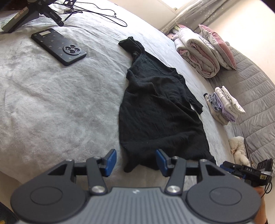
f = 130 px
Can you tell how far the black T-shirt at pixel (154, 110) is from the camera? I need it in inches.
12.0 in

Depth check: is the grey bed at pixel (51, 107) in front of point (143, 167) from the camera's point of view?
Yes

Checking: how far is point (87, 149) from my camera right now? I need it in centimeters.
16.7 cm

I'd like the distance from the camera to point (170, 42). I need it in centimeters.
117.2 cm

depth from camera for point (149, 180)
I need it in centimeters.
20.1 cm

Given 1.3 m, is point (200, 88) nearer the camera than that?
Yes

